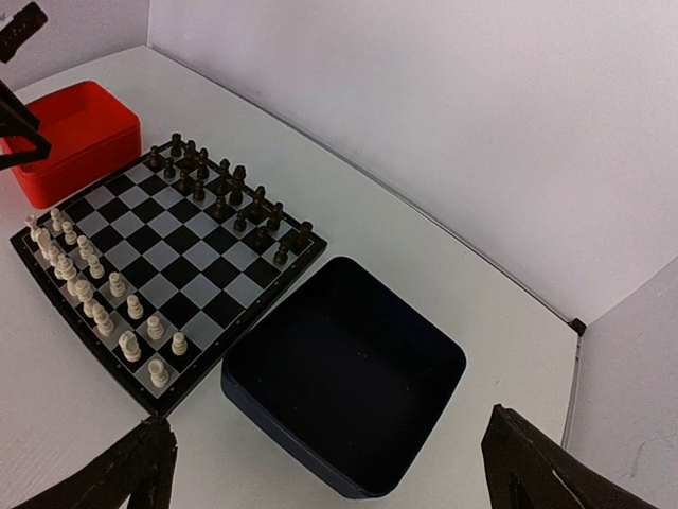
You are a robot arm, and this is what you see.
distant one of the surface at x=301, y=318, the surface at x=575, y=316 = surface at x=575, y=316
proximity winner the surface at x=260, y=371 vs the surface at x=444, y=119 = surface at x=260, y=371
nearest pick (the surface at x=459, y=386, the surface at x=471, y=274) = surface at x=459, y=386
